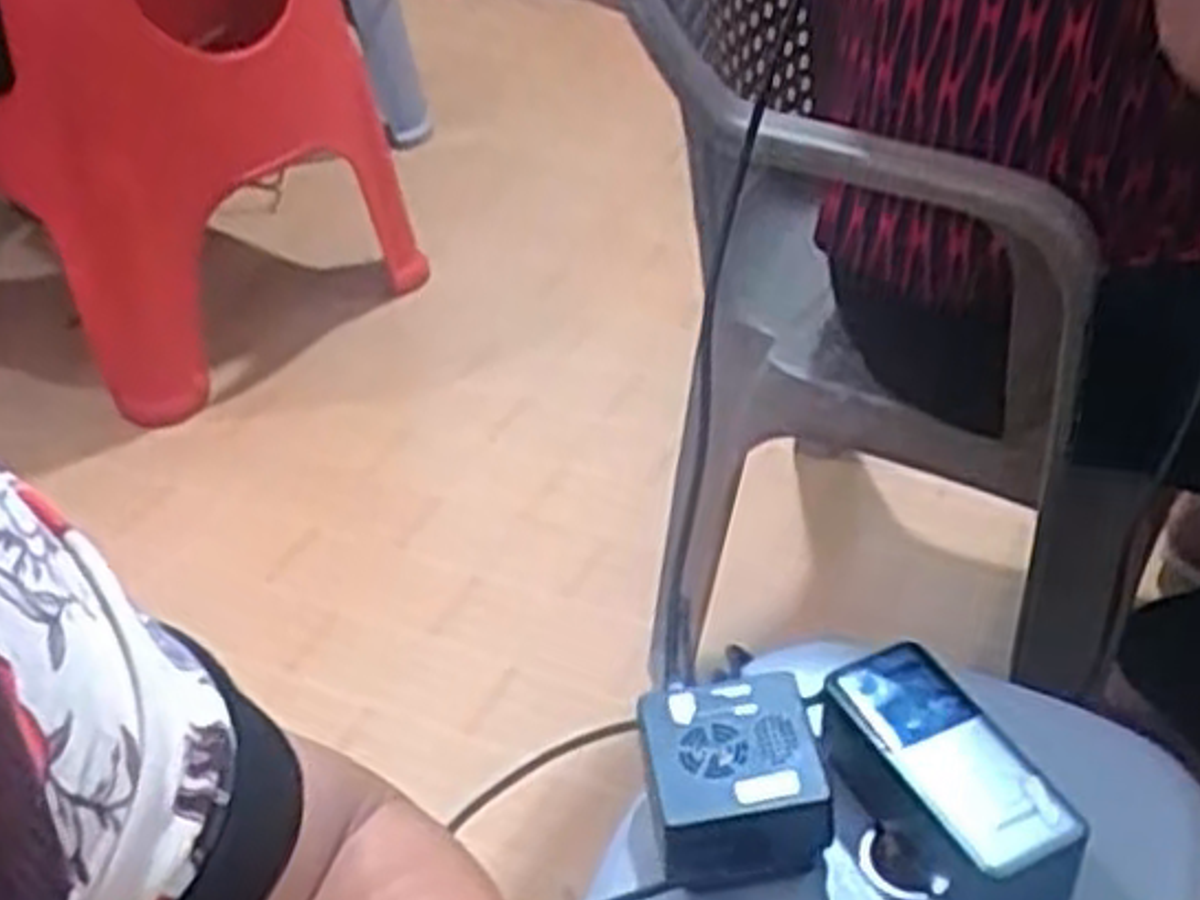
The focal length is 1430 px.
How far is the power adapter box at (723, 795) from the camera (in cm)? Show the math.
Edge pixels: (723, 680), (757, 884)
Actual span ≈ 9.2 cm
Span in the image = √((757 − 723)² + (884 − 680)²) = 207 px
Distance from the camera = focal length × actual span / span in the image = 1430 × 9.2 / 207 = 63.6 cm
